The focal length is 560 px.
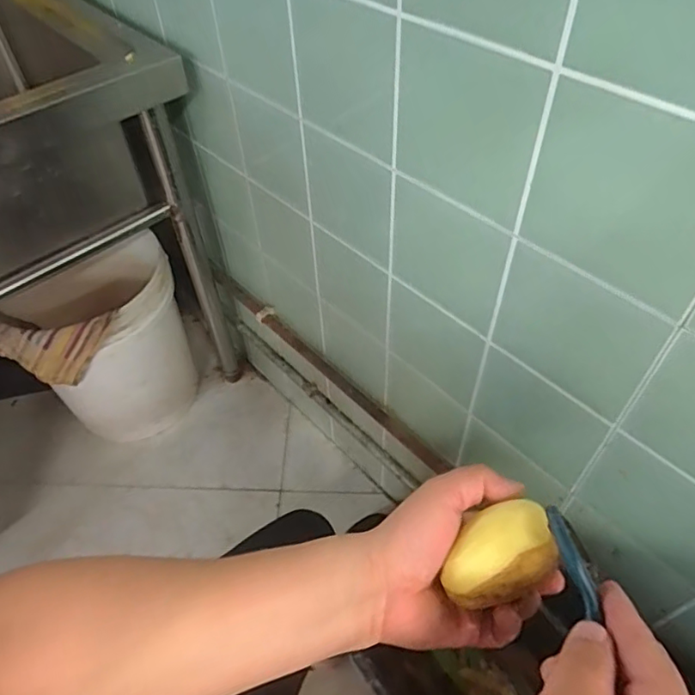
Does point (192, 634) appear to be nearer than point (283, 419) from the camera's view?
Yes

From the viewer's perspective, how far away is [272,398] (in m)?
1.317

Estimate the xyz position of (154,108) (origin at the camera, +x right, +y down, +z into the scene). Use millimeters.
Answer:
(-264, -326, 743)

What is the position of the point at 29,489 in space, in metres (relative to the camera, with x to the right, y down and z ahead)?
(-0.702, 0.312, 1.218)

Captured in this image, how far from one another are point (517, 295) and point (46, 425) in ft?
3.776

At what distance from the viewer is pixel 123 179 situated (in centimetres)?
81.9

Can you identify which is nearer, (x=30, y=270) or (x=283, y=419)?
(x=30, y=270)

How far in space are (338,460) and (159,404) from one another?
404 millimetres

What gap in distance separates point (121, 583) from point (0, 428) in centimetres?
119.8

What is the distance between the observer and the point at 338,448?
1240mm

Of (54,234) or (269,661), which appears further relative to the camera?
(54,234)

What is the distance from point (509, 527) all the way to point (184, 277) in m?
1.027

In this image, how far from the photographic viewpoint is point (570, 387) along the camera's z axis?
591 millimetres

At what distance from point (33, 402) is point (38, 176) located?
77.9 centimetres

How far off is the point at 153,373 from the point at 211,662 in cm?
87.4

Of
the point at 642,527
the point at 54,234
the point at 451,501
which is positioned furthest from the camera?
the point at 54,234

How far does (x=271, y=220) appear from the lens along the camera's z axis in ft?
3.015

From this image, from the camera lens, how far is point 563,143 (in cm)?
42.7

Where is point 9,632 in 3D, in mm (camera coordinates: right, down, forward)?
(-179, 150, 293)

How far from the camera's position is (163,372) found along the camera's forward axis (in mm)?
1169

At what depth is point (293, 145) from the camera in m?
0.903

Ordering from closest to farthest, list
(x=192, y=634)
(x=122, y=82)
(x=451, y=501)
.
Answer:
(x=192, y=634) < (x=451, y=501) < (x=122, y=82)

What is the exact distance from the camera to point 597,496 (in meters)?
0.648
